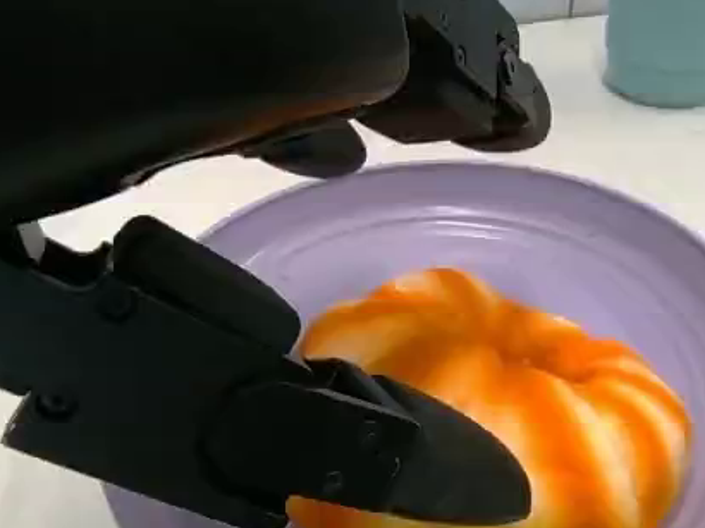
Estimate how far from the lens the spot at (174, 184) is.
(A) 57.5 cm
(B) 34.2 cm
B
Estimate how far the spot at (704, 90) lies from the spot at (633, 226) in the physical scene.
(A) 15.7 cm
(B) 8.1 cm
A
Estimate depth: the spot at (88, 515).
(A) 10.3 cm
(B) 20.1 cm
B
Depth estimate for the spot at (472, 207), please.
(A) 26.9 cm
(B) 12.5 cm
A
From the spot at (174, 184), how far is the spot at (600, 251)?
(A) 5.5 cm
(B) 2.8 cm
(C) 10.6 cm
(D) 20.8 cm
D
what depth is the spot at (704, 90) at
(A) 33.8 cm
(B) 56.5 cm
A
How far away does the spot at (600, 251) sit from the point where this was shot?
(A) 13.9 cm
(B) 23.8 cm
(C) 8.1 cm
B
